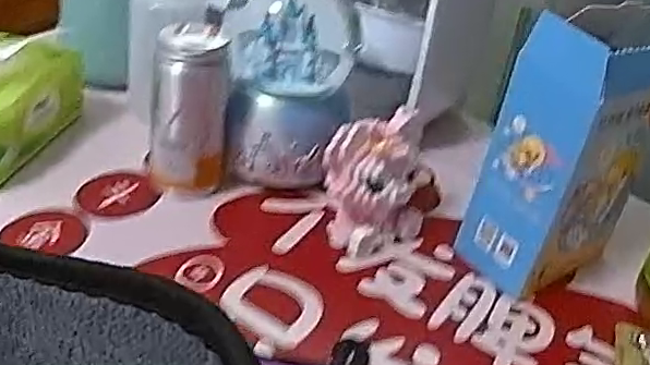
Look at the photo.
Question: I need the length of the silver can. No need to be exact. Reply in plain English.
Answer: The longest side of the silver can is approximately 116 millimetres.

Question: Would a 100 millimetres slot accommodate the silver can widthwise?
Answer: yes

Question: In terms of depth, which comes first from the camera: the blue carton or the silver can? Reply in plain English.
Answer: Checking the blue carton against the silver can, the one with less depth is the blue carton.

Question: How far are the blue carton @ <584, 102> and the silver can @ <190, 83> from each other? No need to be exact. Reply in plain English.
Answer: The vector from the blue carton @ <584, 102> to the silver can @ <190, 83> has a length of 241 millimetres.

